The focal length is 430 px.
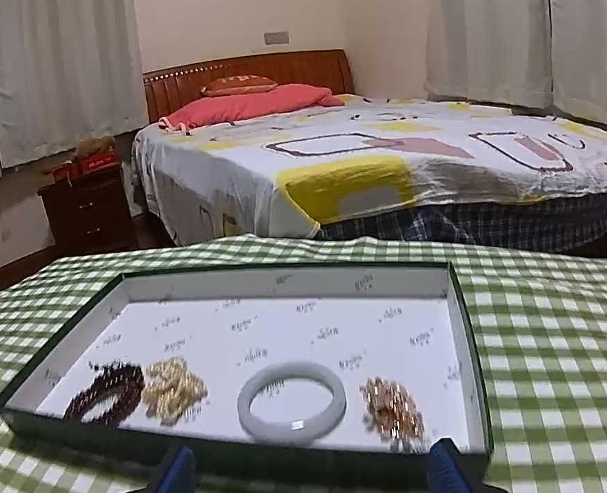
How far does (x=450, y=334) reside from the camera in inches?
12.34

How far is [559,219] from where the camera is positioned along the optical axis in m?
0.874

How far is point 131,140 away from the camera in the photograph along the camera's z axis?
7.813 ft

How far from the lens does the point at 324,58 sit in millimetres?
2797

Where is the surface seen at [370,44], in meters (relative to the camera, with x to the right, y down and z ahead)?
(0.431, -1.399, 2.622)

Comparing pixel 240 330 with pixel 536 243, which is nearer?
pixel 240 330

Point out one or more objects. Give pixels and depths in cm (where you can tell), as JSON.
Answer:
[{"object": "shallow white tray", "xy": [464, 348]}, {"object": "dark red bead bracelet", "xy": [107, 394]}, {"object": "bed", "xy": [392, 169], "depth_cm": 64.8}, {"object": "gold brooch", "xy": [393, 410], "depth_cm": 23.1}, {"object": "pale jade bangle", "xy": [292, 403]}]

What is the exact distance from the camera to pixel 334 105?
2.308 meters

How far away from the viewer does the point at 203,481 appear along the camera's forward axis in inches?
8.17

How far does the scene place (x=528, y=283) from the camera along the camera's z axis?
1.200 feet

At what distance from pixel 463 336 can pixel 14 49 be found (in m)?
2.635

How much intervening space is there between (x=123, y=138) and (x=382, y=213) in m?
2.184

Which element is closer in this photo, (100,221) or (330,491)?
(330,491)

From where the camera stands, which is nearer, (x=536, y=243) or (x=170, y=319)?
(x=170, y=319)

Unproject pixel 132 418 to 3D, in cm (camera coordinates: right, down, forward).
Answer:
(-12.1, 11.5, 26.0)

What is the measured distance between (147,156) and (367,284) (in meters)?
1.822

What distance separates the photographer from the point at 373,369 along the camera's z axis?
0.285 m

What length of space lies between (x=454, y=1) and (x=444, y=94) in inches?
20.87
